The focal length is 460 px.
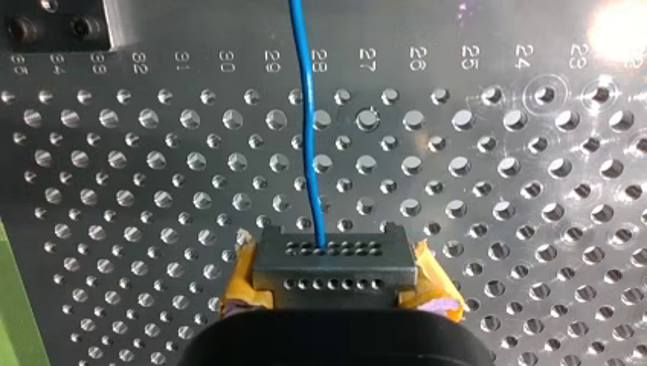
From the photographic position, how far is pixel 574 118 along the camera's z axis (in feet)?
0.60

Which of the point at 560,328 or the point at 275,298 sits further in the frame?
the point at 560,328

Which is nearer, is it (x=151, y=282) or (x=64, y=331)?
(x=151, y=282)

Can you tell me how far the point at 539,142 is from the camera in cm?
19.1

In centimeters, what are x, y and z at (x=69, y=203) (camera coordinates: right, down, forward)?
(-13.1, 0.4, 23.6)

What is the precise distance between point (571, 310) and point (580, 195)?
5.8 centimetres

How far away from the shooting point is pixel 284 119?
0.20m

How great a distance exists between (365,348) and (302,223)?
148 millimetres

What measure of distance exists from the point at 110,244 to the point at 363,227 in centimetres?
13.4

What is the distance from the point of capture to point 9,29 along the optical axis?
0.20m

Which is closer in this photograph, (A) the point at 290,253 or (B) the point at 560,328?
(A) the point at 290,253

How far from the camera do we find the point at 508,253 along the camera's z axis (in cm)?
21.0

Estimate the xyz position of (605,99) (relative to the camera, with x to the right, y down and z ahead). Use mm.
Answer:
(109, -37, 180)

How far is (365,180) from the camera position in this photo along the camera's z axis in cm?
20.7

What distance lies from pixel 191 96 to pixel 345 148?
7.2 centimetres

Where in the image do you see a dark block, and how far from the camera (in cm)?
(336, 255), 11.8 cm

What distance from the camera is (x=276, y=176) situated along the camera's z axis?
0.21 meters

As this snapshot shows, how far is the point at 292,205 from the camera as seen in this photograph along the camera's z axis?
8.55 inches
